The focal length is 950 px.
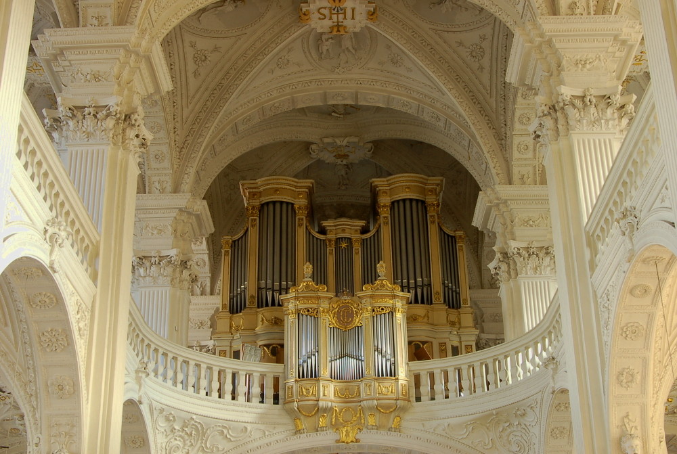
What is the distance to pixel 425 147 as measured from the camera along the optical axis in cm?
2184

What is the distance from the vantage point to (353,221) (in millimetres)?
19859

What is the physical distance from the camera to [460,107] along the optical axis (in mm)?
17531

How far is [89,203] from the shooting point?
11.9 meters

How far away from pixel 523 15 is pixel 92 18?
6059 millimetres

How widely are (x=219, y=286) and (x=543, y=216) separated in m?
9.20

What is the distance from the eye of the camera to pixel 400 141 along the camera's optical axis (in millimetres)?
21797

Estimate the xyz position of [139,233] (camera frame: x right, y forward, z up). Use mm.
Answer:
(-3650, 17406, -112)

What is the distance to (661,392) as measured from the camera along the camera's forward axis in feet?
35.3

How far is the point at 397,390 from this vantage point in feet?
49.3

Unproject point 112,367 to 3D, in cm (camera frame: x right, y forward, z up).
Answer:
(-270, 1136, -168)

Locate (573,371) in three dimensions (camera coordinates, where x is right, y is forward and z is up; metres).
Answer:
(2.78, 11.23, -1.70)

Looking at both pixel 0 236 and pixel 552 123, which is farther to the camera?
pixel 552 123

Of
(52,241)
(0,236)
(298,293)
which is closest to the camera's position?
(0,236)

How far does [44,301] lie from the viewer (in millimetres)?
10164

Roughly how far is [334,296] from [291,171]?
20.2 feet

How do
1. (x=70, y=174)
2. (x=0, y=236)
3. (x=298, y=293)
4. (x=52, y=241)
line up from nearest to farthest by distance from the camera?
(x=0, y=236), (x=52, y=241), (x=70, y=174), (x=298, y=293)

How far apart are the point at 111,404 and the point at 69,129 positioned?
3.68 meters

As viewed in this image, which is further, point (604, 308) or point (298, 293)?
point (298, 293)

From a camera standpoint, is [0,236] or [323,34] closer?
[0,236]

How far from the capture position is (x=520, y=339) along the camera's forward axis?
14250mm

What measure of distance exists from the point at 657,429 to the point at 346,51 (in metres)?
10.2

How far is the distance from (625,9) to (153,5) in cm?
682
